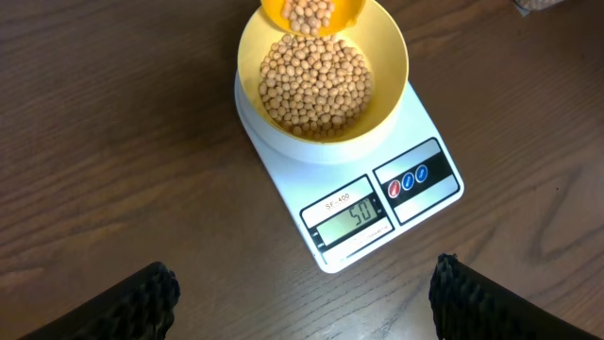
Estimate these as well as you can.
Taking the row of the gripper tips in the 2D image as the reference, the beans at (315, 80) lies above it.
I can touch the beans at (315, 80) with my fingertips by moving 0.9 cm to the right, 3.0 cm up and 17.9 cm forward.
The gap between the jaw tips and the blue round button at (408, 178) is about 19.9 cm.
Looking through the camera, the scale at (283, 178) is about 25.8 cm away.
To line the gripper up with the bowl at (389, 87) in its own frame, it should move 6.3 cm to the right and 2.8 cm up.
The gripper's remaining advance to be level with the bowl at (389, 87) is 16.0 cm.
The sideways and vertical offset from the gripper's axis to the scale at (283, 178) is 1.7 cm to the left and 4.6 cm down.
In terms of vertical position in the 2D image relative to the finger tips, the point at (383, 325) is further down.
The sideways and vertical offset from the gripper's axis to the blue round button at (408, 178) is 9.1 cm to the right and 5.2 cm down.
